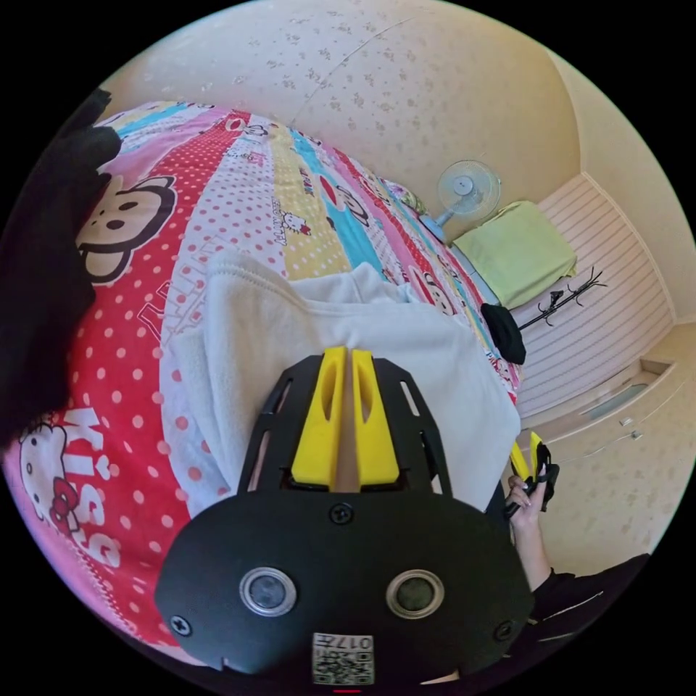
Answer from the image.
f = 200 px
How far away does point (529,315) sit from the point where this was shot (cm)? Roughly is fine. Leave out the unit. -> 169
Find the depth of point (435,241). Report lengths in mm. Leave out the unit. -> 1057
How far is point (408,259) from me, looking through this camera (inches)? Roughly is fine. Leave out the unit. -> 21
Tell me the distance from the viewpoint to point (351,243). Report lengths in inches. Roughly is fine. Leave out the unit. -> 13
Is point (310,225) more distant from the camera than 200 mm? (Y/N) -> Y
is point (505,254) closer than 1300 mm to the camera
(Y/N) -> N
